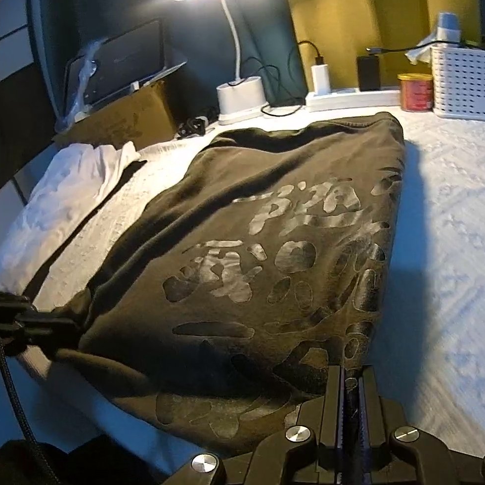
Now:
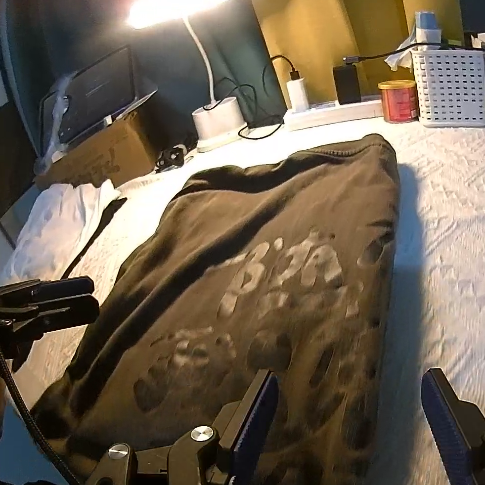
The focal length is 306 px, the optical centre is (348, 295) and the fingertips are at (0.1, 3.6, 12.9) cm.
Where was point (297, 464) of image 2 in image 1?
[320, 340]
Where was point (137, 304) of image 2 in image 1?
[167, 224]
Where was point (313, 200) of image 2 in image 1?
[331, 158]
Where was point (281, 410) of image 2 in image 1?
[306, 300]
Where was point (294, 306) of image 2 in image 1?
[318, 224]
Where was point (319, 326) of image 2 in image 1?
[340, 236]
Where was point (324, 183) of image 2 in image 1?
[340, 146]
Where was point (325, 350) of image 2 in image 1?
[344, 250]
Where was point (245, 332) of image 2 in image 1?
[274, 243]
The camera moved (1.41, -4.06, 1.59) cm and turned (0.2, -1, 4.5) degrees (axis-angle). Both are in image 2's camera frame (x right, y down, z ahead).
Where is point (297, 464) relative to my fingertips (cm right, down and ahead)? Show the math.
Same point in image 1: (320, 340)
Lens distortion: too large to triangulate
Depth ≈ 11.6 cm
Right of the camera ≈ -2.2 cm
Down from the camera ≈ 7.3 cm
Offset = (right, down, depth) − fingertips = (-2.2, 7.3, 11.6) − (0.1, 3.6, 12.9) = (-2.3, 3.7, -1.3) cm
Between the fingers? no
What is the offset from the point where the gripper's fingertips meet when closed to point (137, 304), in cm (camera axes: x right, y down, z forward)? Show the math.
Same point in image 1: (167, 224)
Lens distortion: too large to triangulate
Depth ≈ 17.5 cm
Right of the camera ≈ -14.7 cm
Down from the camera ≈ 0.6 cm
Offset = (right, down, depth) − fingertips = (-14.7, 0.6, 17.5) − (0.1, 3.6, 12.9) = (-14.8, -3.0, 4.6) cm
Between the fingers? no
